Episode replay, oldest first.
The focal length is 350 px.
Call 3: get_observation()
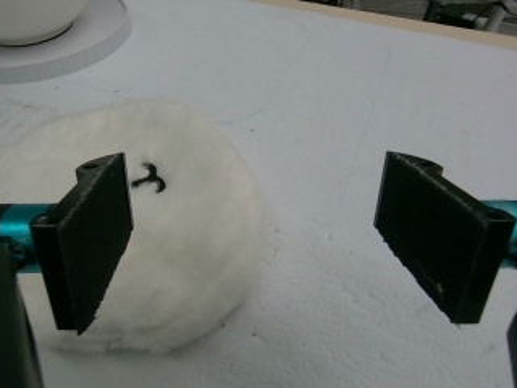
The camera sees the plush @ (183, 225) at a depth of 7 inches.
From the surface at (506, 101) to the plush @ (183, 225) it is 10 inches.
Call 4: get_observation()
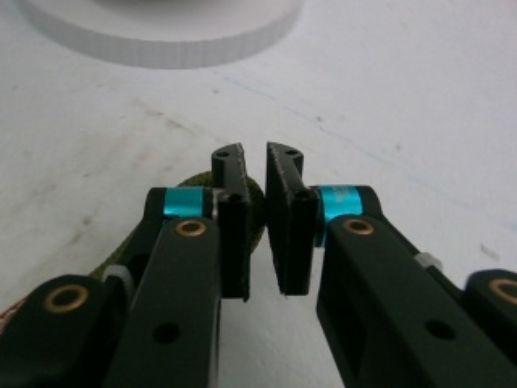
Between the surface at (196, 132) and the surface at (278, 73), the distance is 2 inches.
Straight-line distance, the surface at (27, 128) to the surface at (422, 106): 7 inches.
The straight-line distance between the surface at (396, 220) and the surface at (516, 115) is 4 inches.
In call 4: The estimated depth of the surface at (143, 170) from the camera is 5 inches.
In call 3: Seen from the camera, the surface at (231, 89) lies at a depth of 10 inches.
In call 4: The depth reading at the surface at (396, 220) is 6 inches.
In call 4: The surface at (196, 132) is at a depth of 6 inches.
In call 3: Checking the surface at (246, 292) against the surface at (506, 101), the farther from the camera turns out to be the surface at (506, 101).
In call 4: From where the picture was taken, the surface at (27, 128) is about 5 inches away.
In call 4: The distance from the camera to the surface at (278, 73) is 7 inches.
